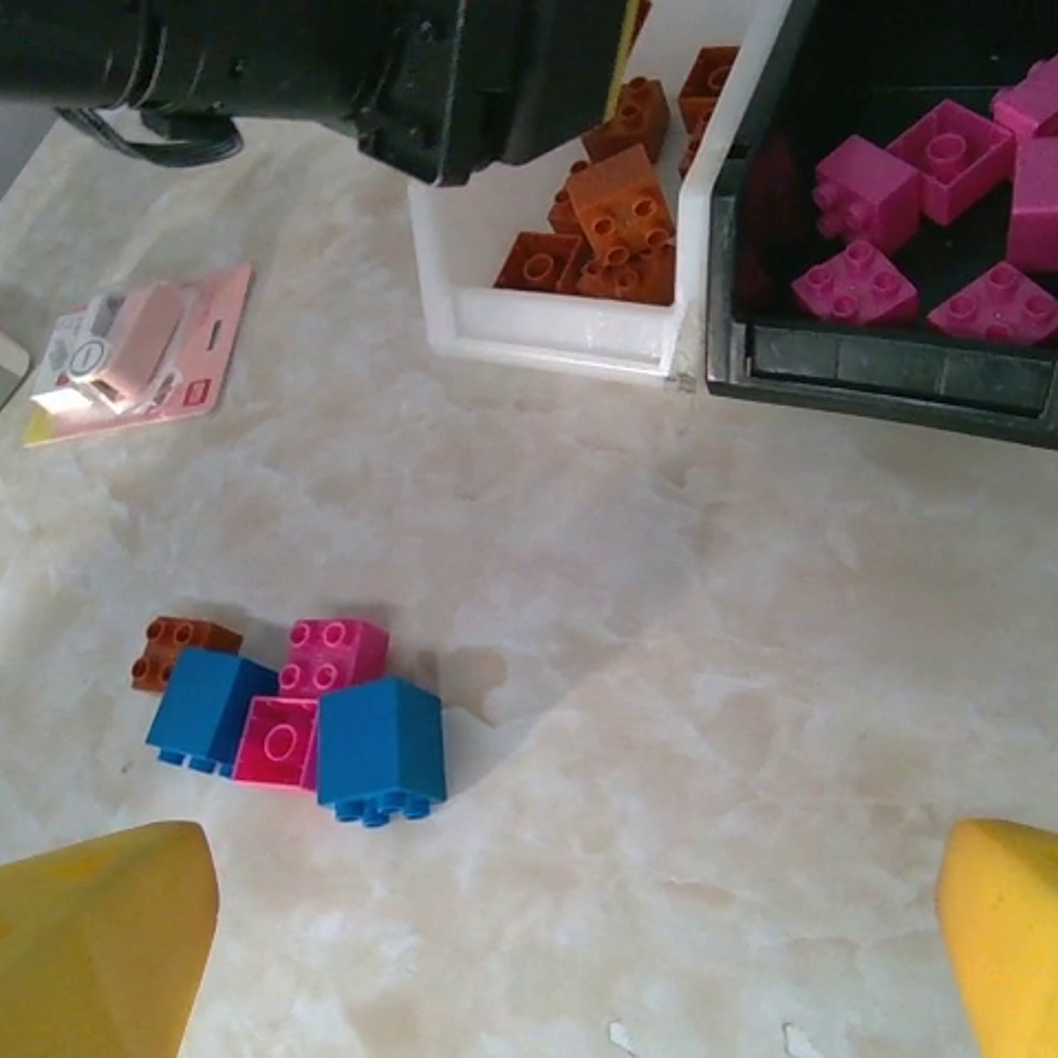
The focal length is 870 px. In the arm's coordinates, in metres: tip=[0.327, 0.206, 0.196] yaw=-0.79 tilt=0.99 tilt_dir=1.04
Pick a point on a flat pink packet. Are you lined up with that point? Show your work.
Flat pink packet: pixel (139, 355)
Going straight down, the gripper lands at: (810, 944)
Gap right in the picture: about -0.299 m
Gap up in the picture: about 0.282 m
Picture right, in the arm's axes = (cos(yaw), sin(yaw)) = (cos(-0.79), sin(-0.79)) = (0.704, -0.710)
Picture up, in the arm's axes = (-sin(yaw), cos(yaw)) = (0.710, 0.704)
Move = gap right * picture right + gap up * picture up = -0.299 * (0.704, -0.710) + 0.282 * (0.710, 0.704) = (-0.010, 0.411) m
Target = tip + move = (0.327, 0.206) + (-0.010, 0.411) = (0.317, 0.617) m
Length of the move = sqrt((-0.010)^2 + 0.411^2) = 0.411 m
Lined up (within 0.02 m)? 0.411 >= 0.02, so no
